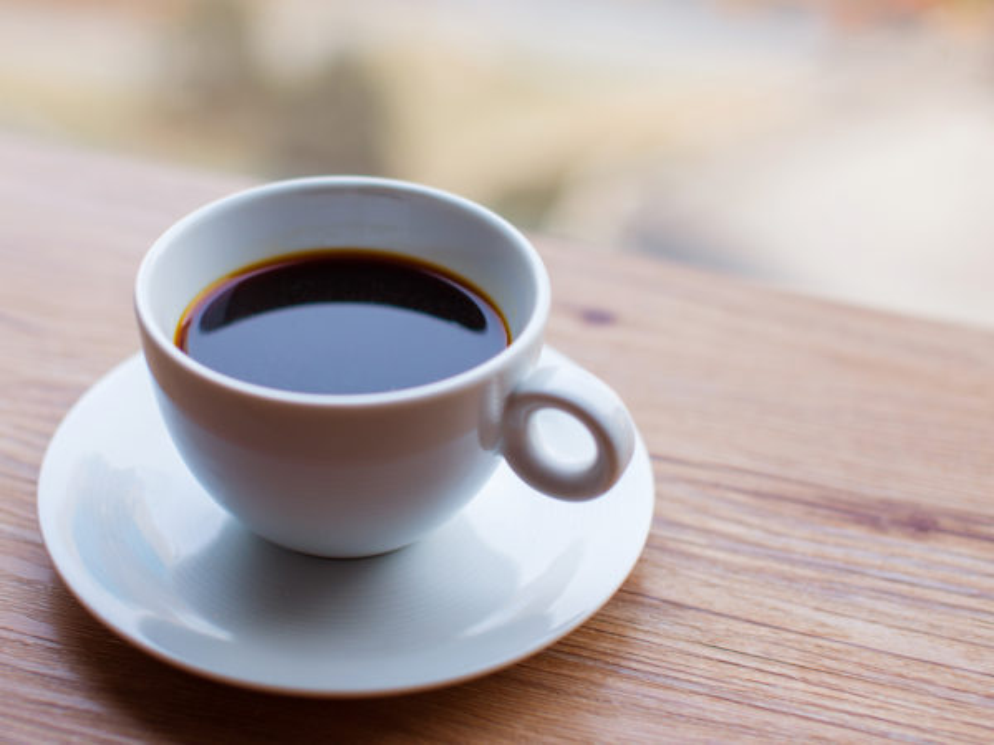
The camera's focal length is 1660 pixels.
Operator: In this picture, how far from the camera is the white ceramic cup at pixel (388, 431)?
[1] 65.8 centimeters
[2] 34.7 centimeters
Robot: [2]
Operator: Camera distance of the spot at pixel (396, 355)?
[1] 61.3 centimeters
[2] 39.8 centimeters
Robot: [2]
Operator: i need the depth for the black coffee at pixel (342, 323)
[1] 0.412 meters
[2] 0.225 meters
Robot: [1]
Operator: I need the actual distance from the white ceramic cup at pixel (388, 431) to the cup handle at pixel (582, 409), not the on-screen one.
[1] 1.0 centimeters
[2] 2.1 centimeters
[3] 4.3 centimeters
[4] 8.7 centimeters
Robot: [3]
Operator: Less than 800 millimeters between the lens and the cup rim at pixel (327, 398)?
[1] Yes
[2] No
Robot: [1]
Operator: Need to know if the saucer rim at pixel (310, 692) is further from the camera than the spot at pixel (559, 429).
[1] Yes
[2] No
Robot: [2]
